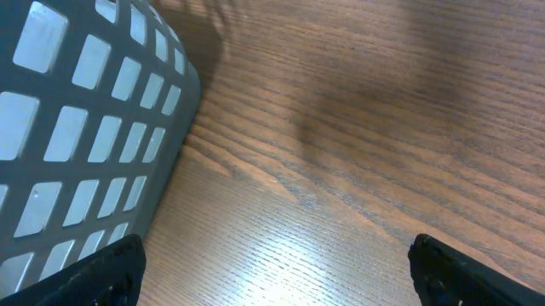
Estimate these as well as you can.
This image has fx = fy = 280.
distant one of the spot at pixel (x=344, y=163), the spot at pixel (x=128, y=44): The spot at pixel (x=344, y=163).
further back: the spot at pixel (x=162, y=73) or the spot at pixel (x=427, y=291): The spot at pixel (x=162, y=73).
the spot at pixel (x=41, y=222) or the spot at pixel (x=28, y=97) nearer camera: The spot at pixel (x=28, y=97).
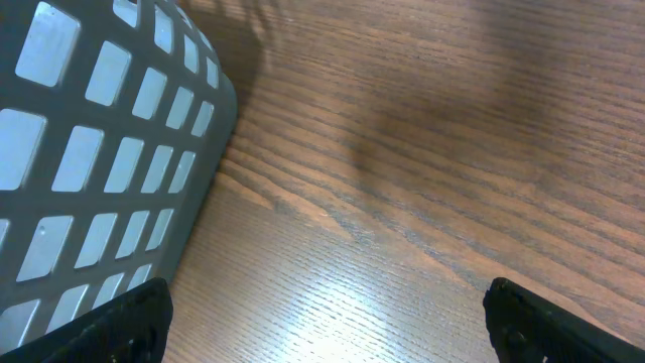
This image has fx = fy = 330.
distant one of the spot at pixel (x=377, y=328), the spot at pixel (x=67, y=294): The spot at pixel (x=377, y=328).
further back: the spot at pixel (x=145, y=325) or the spot at pixel (x=113, y=220): The spot at pixel (x=113, y=220).
the spot at pixel (x=536, y=337) or the spot at pixel (x=246, y=227) nearer camera: The spot at pixel (x=536, y=337).
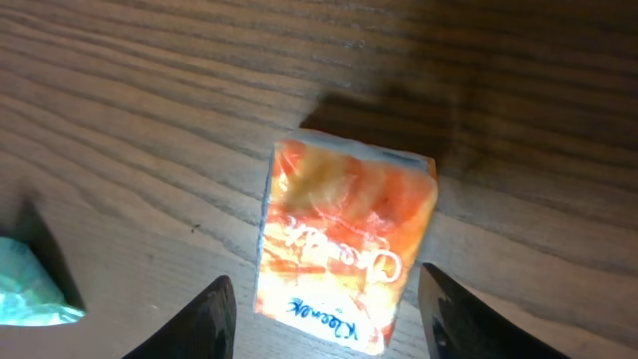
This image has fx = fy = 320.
distant one of the spot at pixel (x=364, y=212), the spot at pixel (x=182, y=246): The spot at pixel (x=182, y=246).
further back: the spot at pixel (x=17, y=74) or the spot at pixel (x=511, y=228): The spot at pixel (x=17, y=74).
the spot at pixel (x=396, y=60) or the spot at pixel (x=480, y=306) nearer camera: The spot at pixel (x=480, y=306).
